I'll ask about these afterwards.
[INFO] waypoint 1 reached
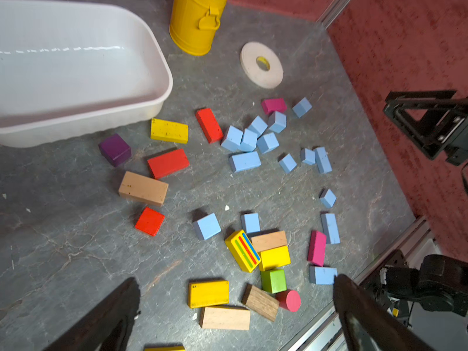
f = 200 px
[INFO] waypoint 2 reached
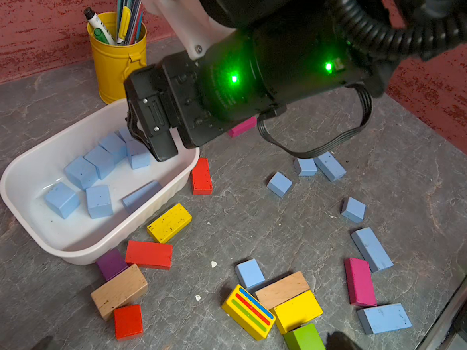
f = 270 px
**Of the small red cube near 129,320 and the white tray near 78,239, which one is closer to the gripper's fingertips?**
small red cube

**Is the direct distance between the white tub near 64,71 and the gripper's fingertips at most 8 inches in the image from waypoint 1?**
Nope.

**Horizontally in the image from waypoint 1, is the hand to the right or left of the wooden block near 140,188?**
right

